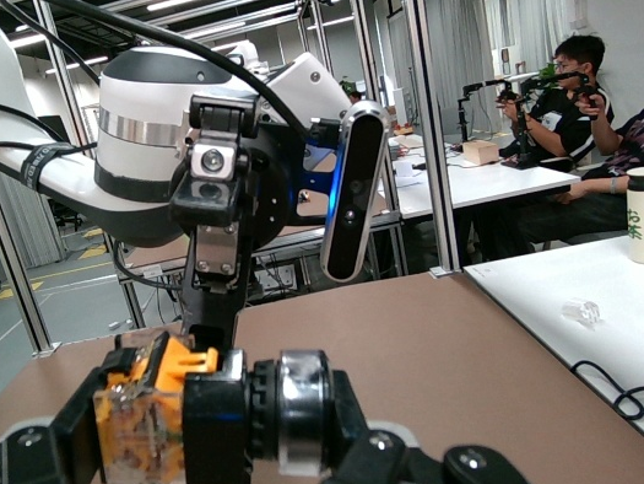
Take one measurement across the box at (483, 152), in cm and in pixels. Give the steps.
Actual size ≈ 17.5 cm
Opposite edges: (464, 152), (498, 152)
Size in pixels = 498 - 464 = 34 px
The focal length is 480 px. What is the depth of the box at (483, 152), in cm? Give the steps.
Distance from the camera = focal length × actual size / size in pixels = 480 × 17.5 / 34 = 247.1 cm
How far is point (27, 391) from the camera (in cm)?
113.4
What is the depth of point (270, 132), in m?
0.287
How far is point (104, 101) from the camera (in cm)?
33.2
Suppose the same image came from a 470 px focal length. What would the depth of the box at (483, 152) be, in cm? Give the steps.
Distance from the camera = focal length × actual size / size in pixels = 470 × 17.5 / 34 = 241.9 cm
